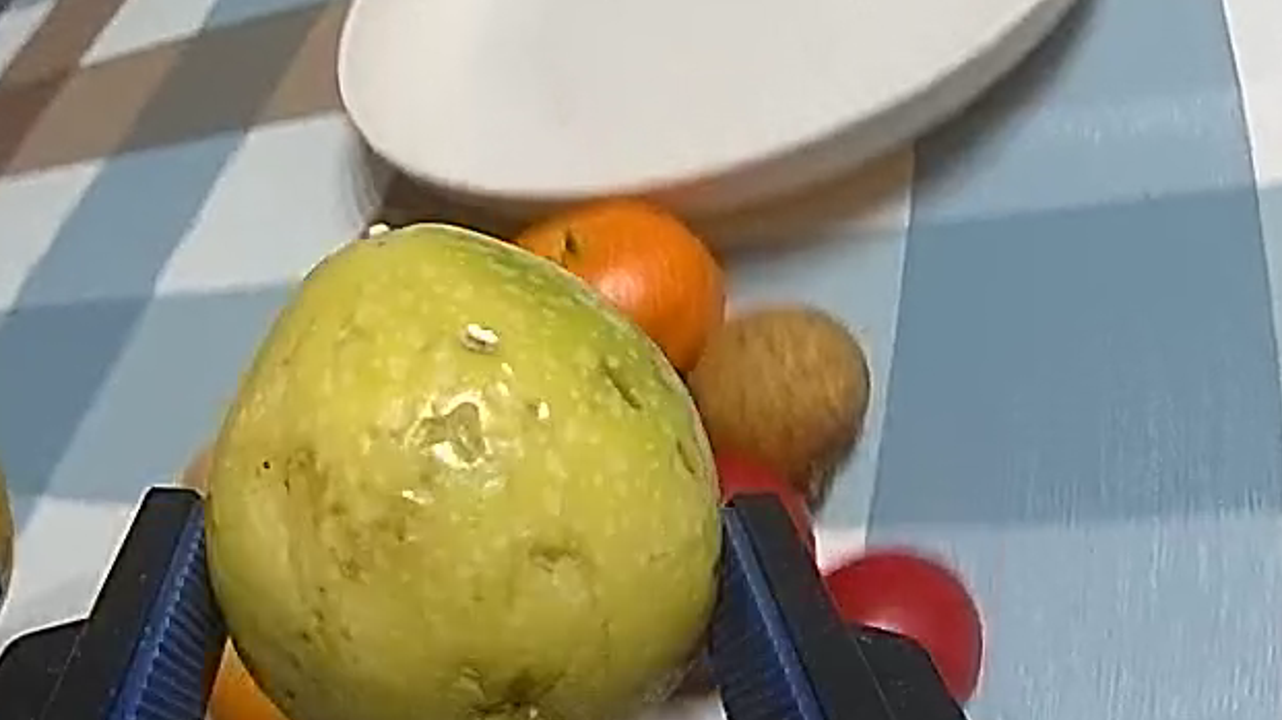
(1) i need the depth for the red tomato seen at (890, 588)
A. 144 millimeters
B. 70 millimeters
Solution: A. 144 millimeters
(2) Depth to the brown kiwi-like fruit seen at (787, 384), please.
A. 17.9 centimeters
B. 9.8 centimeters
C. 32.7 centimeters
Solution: A. 17.9 centimeters
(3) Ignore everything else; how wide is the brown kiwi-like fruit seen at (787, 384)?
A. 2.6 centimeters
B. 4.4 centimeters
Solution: A. 2.6 centimeters
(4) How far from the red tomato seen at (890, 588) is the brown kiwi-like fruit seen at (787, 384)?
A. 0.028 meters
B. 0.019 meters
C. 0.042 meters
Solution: C. 0.042 meters
